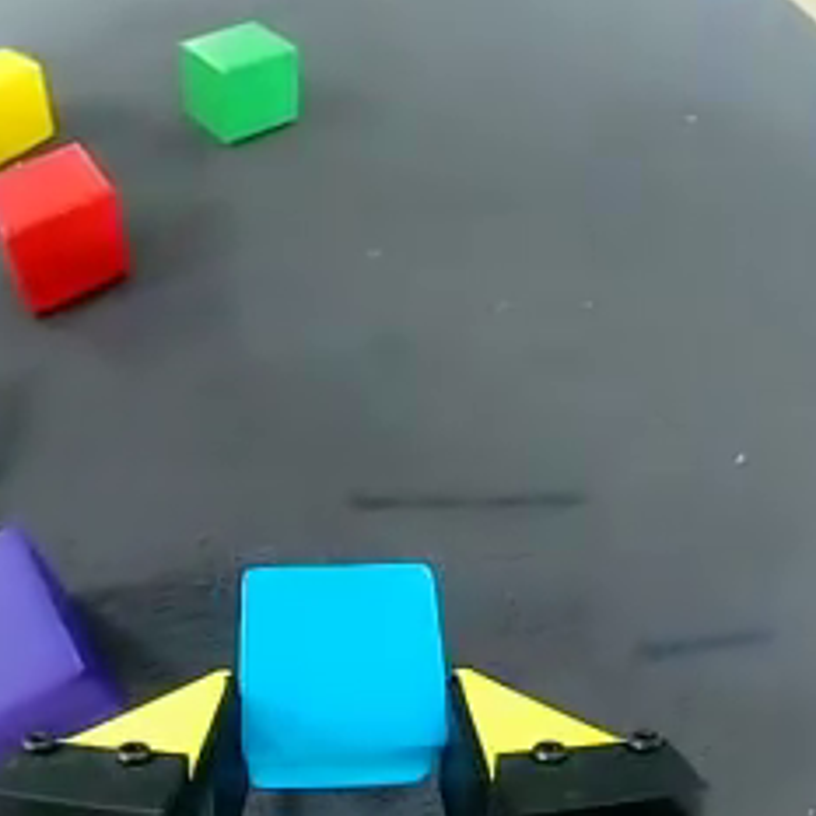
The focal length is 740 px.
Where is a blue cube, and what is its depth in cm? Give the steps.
Location: (341, 674)
Endpoints: (240, 681), (446, 672)
Size in pixels = sqrt((446 - 240)^2 + (681 - 672)^2) = 206 px
Actual size ≈ 3.0 cm
Distance from the camera = focal length * actual size / size in pixels = 740 * 3.0 / 206 = 10.8 cm
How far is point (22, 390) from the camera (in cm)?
17.0
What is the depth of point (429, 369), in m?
0.18
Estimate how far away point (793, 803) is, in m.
0.12
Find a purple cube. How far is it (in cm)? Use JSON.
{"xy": [1, 642], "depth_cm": 10.3}
